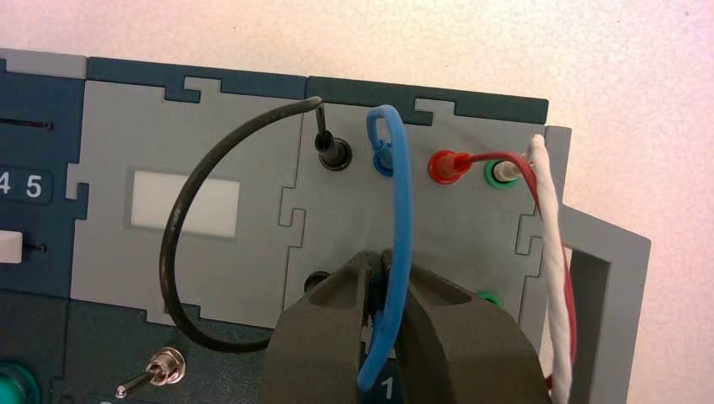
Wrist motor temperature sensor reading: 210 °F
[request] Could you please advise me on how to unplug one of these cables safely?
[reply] Please grip the cable by its plug and pull it straight out of the socket, rather than tugging on the wire.
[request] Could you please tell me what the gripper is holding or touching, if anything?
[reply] The blue cable runs across the gap between the gripper's jaws, but it isn't clear whether they are gripping it.
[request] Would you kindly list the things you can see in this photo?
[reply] I can see a grey and dark panel with sockets, several coloured cables, a metal toggle switch, a white rectangle, part of a round green piece and the dark gripper jaws.
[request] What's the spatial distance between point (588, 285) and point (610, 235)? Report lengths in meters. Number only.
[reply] 0.026
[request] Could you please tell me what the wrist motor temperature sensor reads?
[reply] The wrist motor temperature sensor reads 210 °F.
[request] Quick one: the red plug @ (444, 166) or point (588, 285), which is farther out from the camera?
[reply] point (588, 285)
